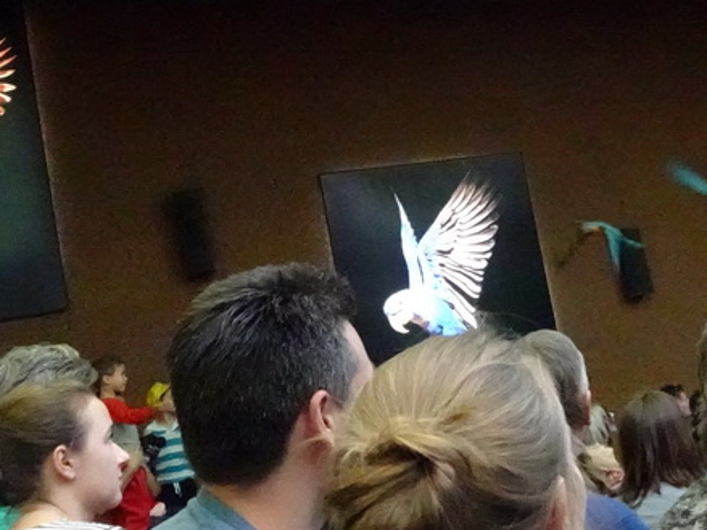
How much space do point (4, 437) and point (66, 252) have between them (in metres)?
4.64

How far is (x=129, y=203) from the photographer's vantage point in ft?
21.4

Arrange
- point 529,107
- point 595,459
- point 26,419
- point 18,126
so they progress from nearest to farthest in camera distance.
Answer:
1. point 26,419
2. point 595,459
3. point 18,126
4. point 529,107

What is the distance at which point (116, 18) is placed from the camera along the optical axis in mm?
6621

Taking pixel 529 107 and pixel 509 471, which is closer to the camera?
pixel 509 471

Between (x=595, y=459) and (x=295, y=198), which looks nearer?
(x=595, y=459)

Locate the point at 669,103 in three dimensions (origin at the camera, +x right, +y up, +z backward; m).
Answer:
(2.12, 1.08, -7.93)

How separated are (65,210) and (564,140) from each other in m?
3.12

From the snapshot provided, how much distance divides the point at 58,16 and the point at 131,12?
1.31 ft

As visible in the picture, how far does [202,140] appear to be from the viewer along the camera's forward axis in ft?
22.2

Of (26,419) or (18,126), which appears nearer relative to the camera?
(26,419)

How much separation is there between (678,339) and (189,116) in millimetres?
3333

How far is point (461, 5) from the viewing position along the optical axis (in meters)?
7.51

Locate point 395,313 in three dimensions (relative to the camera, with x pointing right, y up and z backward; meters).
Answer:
(0.24, -0.27, -6.86)

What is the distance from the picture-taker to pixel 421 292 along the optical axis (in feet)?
22.8

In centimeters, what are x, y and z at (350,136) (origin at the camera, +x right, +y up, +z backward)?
(-2, 76, -711)

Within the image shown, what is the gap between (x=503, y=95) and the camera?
7.52 meters

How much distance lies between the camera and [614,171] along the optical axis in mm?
7703

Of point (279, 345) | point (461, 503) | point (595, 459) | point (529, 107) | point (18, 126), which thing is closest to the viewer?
point (461, 503)

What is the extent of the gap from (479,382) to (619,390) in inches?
261

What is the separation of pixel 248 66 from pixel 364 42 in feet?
2.50

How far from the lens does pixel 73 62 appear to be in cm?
649

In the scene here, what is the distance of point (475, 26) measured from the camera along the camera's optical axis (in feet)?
24.7
